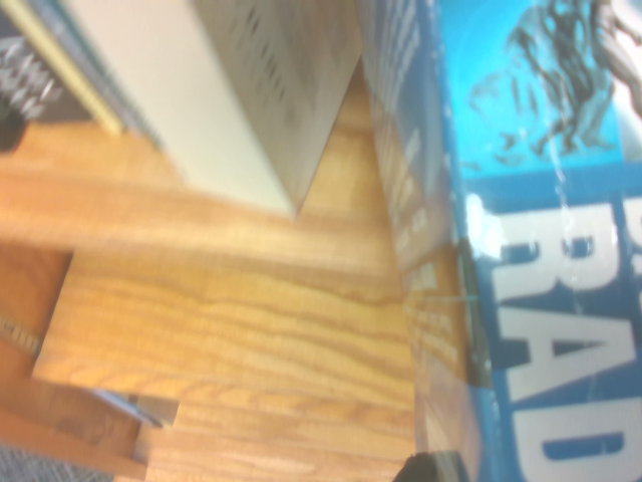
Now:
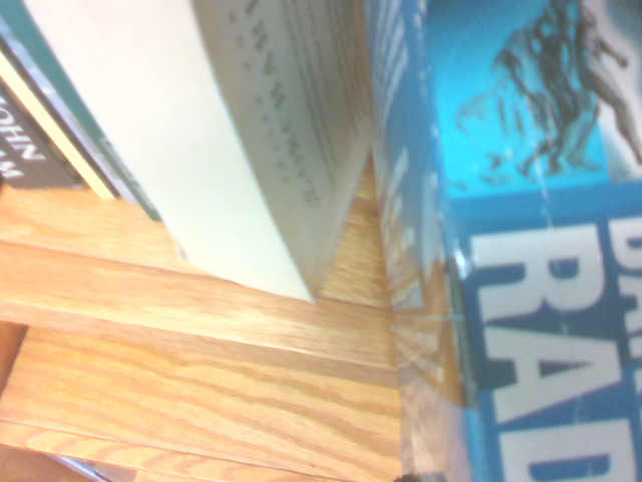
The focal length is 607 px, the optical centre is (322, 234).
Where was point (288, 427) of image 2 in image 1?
[308, 357]
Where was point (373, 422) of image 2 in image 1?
[387, 350]
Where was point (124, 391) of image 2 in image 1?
[156, 329]
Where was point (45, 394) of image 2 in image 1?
[85, 334]
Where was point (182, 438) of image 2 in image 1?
[211, 369]
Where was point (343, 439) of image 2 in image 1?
[360, 366]
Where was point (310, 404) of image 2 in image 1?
[328, 336]
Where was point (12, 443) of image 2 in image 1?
[57, 378]
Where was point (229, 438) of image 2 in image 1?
[254, 368]
